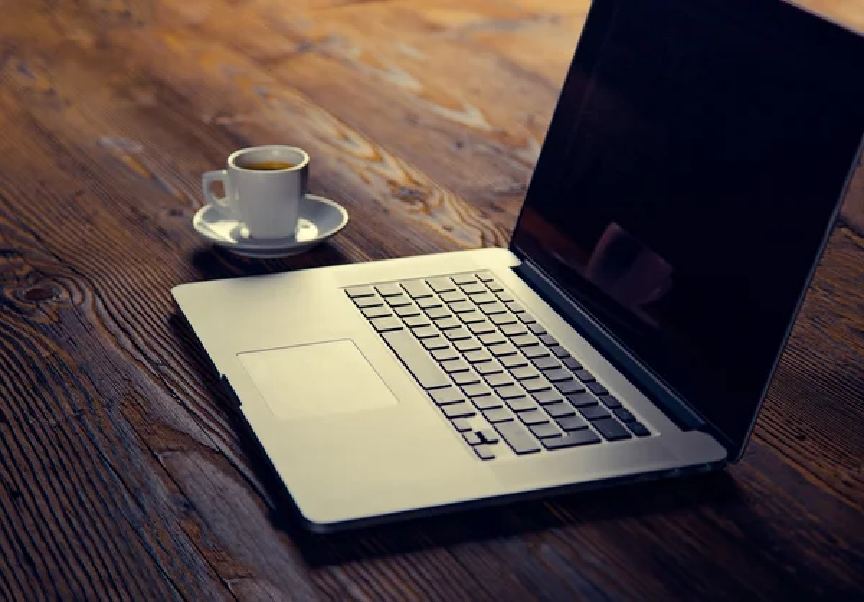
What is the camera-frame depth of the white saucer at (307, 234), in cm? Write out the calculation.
Edges: (195, 230), (349, 215)
Real span across the view ≈ 15.2 cm
Span in pixels = √((349 - 195)² + (230 - 215)²) = 155 px
Focal length ≈ 1160 px
Distance = focal length × real span / span in pixels = 1160 × 15.2 / 155 = 113.8 cm
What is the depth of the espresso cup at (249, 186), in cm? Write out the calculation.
Edges: (201, 186), (306, 186)
Real span across the view ≈ 10.2 cm
Span in pixels = 306 - 201 = 105 px
Distance = focal length × real span / span in pixels = 1160 × 10.2 / 105 = 112.7 cm
